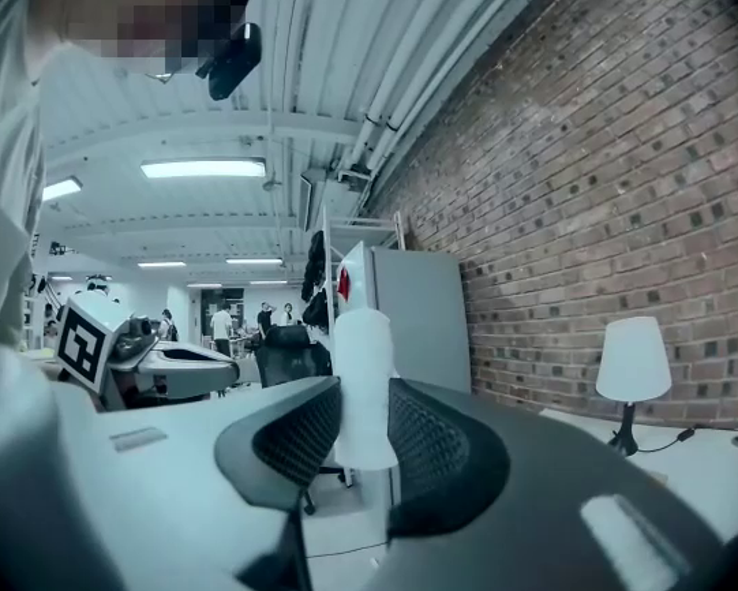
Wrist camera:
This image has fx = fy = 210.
the spot at column 525, row 385/the cylinder seen at column 366, row 381 closer to camera - The cylinder seen at column 366, row 381.
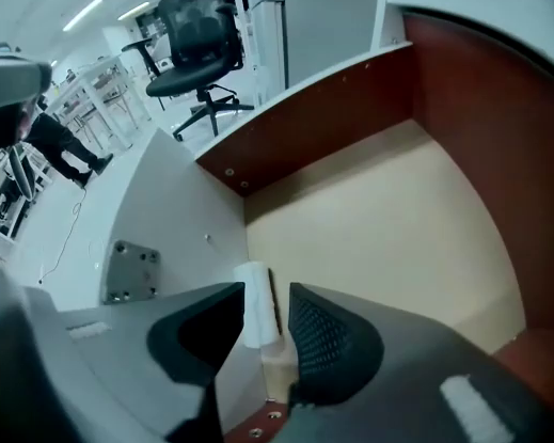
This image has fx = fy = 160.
the spot at column 227, row 64/the spot at column 367, row 92 closer to camera - The spot at column 367, row 92.
